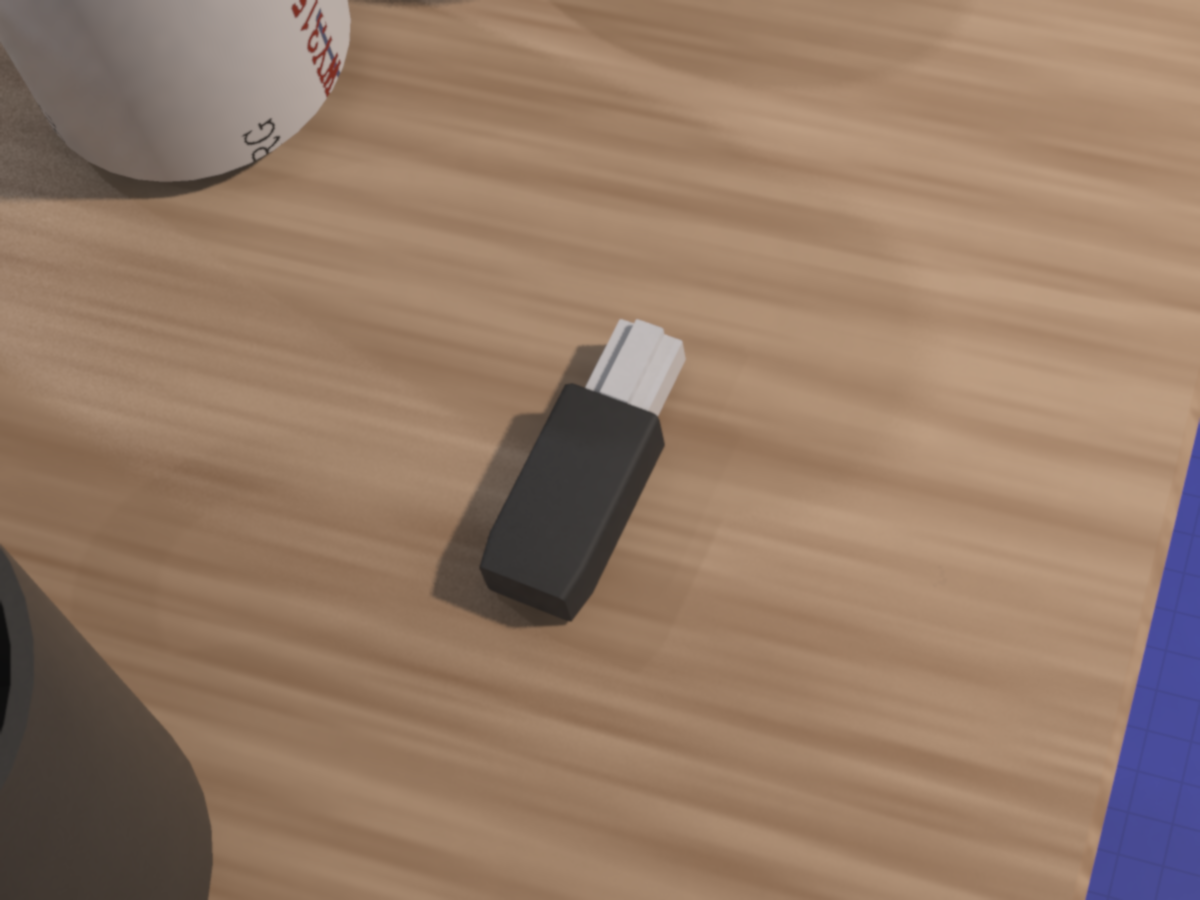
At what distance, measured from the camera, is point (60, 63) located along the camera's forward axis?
39.8 cm

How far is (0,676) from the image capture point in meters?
0.39

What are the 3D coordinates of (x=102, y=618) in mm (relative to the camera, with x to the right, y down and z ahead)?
(-84, 28, 400)

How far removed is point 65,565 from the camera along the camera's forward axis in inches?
15.94

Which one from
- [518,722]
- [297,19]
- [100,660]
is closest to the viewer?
[100,660]

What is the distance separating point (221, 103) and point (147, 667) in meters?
0.10

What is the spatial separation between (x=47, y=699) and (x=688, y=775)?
112 millimetres

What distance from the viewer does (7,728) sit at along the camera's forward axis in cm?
30.0

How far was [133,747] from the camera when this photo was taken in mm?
343

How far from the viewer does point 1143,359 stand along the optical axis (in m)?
0.40

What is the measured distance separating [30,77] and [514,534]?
11.9 centimetres

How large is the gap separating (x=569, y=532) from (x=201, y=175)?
101 mm

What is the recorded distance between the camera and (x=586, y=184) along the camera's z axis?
425 mm

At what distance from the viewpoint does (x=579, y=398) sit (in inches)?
15.49

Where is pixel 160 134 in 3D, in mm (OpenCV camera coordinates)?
(-77, -55, 414)

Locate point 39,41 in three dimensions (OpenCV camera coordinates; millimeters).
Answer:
(-93, -68, 393)

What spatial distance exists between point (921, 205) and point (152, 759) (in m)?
0.16

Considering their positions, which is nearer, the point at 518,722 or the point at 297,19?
the point at 518,722

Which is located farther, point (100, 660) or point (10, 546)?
point (10, 546)

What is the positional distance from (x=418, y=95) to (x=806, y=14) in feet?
0.24

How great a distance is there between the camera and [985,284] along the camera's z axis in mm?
407

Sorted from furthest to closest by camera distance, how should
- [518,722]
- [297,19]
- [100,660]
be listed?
[297,19], [518,722], [100,660]

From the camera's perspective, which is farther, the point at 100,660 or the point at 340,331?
the point at 340,331
